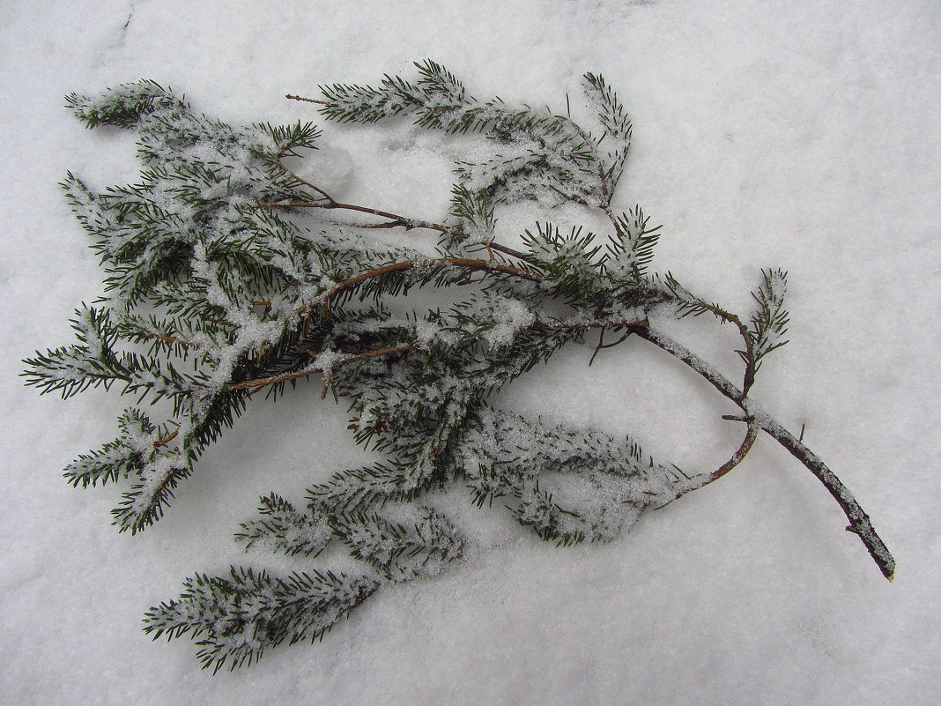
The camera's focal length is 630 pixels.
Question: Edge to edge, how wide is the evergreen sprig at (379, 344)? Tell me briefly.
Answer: The estimated width of the evergreen sprig at (379, 344) is 32.0cm.

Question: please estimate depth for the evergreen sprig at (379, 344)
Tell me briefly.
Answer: In camera coordinates, the evergreen sprig at (379, 344) has a depth of 38.1cm.

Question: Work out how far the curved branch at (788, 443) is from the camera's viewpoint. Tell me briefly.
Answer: The curved branch at (788, 443) lies at roughly 39.4cm from the camera.

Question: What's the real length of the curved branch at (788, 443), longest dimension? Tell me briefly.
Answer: A ruler laid along the curved branch at (788, 443) would read about 21.4cm.

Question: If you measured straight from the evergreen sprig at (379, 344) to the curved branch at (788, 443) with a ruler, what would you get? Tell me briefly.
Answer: Straight-line distance, the evergreen sprig at (379, 344) to the curved branch at (788, 443): 26.1cm.

